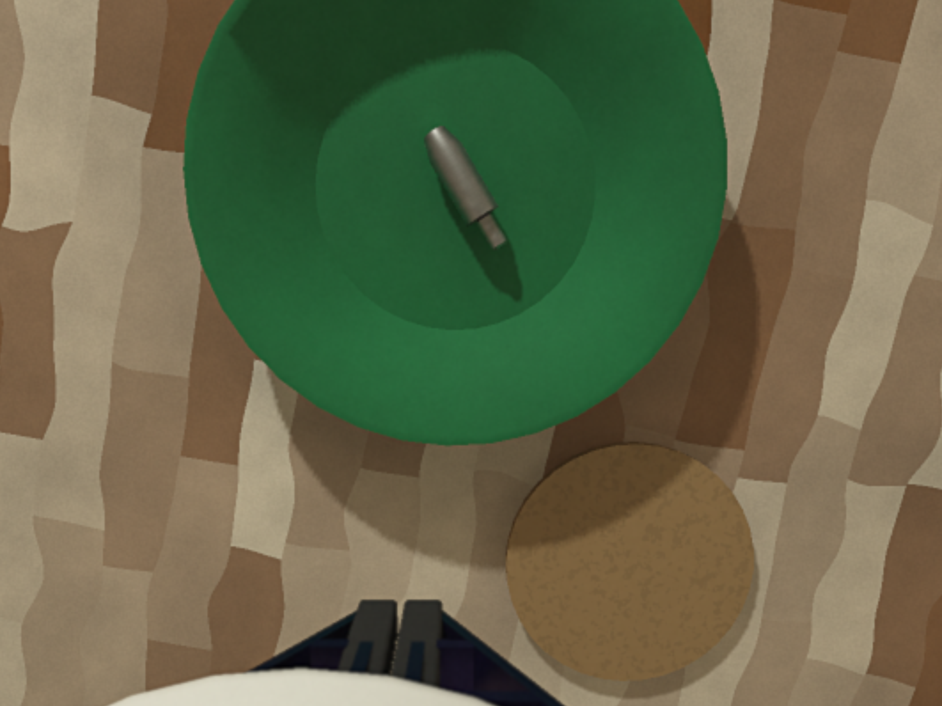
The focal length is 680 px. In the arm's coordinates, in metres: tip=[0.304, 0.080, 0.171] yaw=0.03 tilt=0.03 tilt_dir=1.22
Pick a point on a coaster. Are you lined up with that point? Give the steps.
Coaster: pixel (628, 561)
Going straight down, the gripper lands at: (428, 456)
Offset right in the image ≈ 0.069 m
Offset up in the image ≈ -0.036 m
Image right, in the arm's axes = (cos(yaw), sin(yaw)) = (cos(0.03), sin(0.03)) = (1.000, 0.030)
Image up, in the arm's axes = (-sin(yaw), cos(yaw)) = (-0.030, 1.000)
Move = offset right · image right + offset up · image up = 0.069 · (1.000, 0.030) + (-0.036) · (-0.030, 1.000) = (0.070, -0.034) m
Target = tip + move = (0.304, 0.080) + (0.070, -0.034) = (0.374, 0.046) m
Length of the move = √(0.070² + (-0.034)²) = 0.078 m
Lined up (within 0.02 m)? 0.078 ≥ 0.02, so no
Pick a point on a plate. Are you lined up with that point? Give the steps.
Plate: pixel (534, 116)
Going straight down, the gripper lands at: (428, 456)
Offset right in the image ≈ 0.034 m
Offset up in the image ≈ 0.110 m
Image right, in the arm's axes = (cos(yaw), sin(yaw)) = (cos(0.03), sin(0.03)) = (1.000, 0.030)
Image up, in the arm's axes = (-sin(yaw), cos(yaw)) = (-0.030, 1.000)
Move = offset right · image right + offset up · image up = 0.034 · (1.000, 0.030) + 0.110 · (-0.030, 1.000) = (0.031, 0.111) m
Target = tip + move = (0.304, 0.080) + (0.031, 0.111) = (0.335, 0.191) m
Length of the move = √(0.031² + 0.111²) = 0.115 m
Lined up (within 0.02 m)? 0.115 ≥ 0.02, so no
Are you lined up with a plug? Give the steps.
Plug: pixel (463, 183)
Going straight down, the gripper lands at: (428, 456)
Offset right in the image ≈ 0.012 m
Offset up in the image ≈ 0.088 m
Image right, in the arm's axes = (cos(yaw), sin(yaw)) = (cos(0.03), sin(0.03)) = (1.000, 0.030)
Image up, in the arm's axes = (-sin(yaw), cos(yaw)) = (-0.030, 1.000)
Move = offset right · image right + offset up · image up = 0.012 · (1.000, 0.030) + 0.088 · (-0.030, 1.000) = (0.009, 0.088) m
Target = tip + move = (0.304, 0.080) + (0.009, 0.088) = (0.313, 0.168) m
Length of the move = √(0.009² + 0.088²) = 0.088 m
Lined up (within 0.02 m)? 0.088 ≥ 0.02, so no
